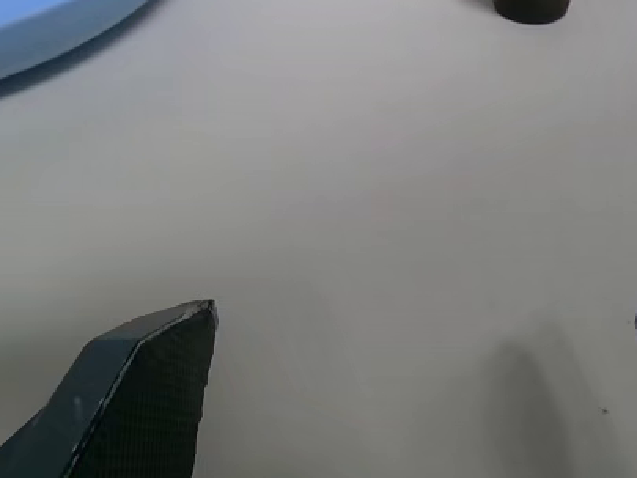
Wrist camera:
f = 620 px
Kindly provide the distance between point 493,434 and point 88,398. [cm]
approximately 7.3 centimeters
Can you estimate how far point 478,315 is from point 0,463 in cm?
approximately 8.9 centimeters
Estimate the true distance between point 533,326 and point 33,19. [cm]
approximately 13.2 centimeters
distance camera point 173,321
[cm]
approximately 8.8 centimeters
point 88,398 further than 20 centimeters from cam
no
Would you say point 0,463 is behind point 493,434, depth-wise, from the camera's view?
no
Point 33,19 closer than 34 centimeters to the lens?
yes
